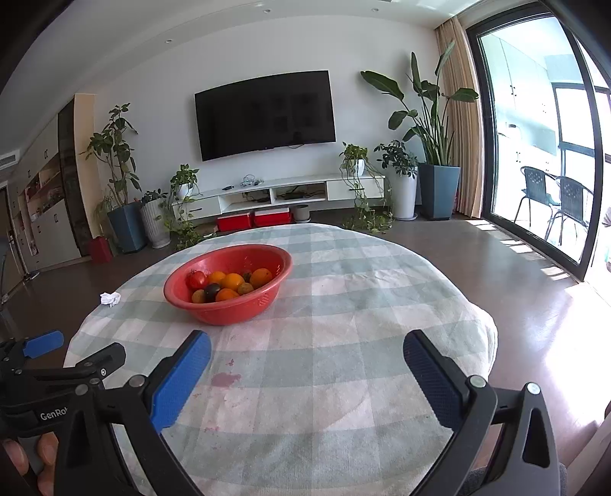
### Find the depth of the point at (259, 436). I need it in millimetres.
162

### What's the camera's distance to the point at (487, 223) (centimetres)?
190.3

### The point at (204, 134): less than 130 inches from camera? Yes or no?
yes

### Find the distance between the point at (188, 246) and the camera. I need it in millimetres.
1986

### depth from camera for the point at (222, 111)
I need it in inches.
72.4

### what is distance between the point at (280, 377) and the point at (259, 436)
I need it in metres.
0.073

